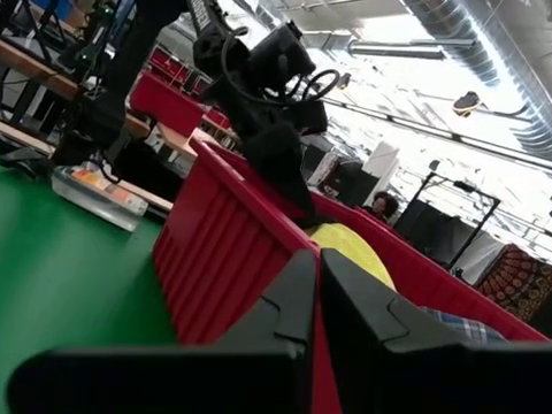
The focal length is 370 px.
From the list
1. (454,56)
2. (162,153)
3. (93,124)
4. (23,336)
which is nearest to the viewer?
(23,336)

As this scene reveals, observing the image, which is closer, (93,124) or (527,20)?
(93,124)

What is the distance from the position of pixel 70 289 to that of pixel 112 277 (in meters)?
0.071

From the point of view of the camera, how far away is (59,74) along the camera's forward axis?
197.6 centimetres

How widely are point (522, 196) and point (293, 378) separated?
553.0cm

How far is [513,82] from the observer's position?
3.490 metres

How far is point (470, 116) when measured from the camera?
4.601 m

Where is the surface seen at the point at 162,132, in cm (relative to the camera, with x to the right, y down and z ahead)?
(-64.0, -41.9, 209.9)

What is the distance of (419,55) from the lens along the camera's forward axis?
14.630 ft

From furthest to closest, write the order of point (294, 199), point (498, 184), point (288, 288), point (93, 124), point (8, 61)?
point (498, 184) > point (8, 61) > point (93, 124) > point (294, 199) > point (288, 288)

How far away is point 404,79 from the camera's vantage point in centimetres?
502.5

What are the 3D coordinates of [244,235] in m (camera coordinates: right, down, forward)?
(-0.033, 0.030, 0.393)

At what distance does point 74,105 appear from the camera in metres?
0.655

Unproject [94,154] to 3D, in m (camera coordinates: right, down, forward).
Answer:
(-0.334, -0.096, 0.682)

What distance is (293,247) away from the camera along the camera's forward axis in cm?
30.6

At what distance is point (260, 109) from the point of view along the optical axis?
18.29 inches

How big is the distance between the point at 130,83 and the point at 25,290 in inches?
16.35

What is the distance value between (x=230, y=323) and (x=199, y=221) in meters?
0.172

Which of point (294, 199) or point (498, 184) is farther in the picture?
point (498, 184)

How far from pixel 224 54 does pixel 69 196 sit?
35.8 cm

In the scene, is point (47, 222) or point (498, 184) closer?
point (47, 222)

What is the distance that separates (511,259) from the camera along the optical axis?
14.211 ft

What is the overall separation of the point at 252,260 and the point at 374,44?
209.79 inches
